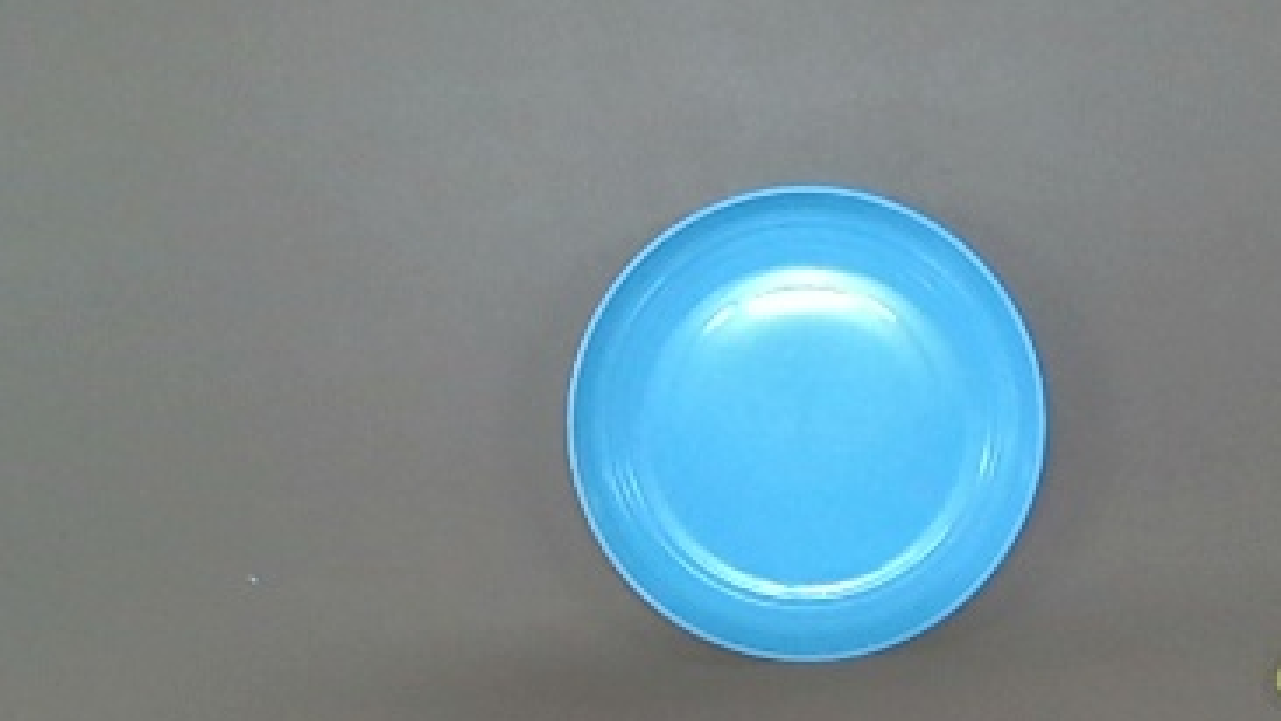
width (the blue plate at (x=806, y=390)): 19.8 centimetres
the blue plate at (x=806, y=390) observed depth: 57.8 centimetres
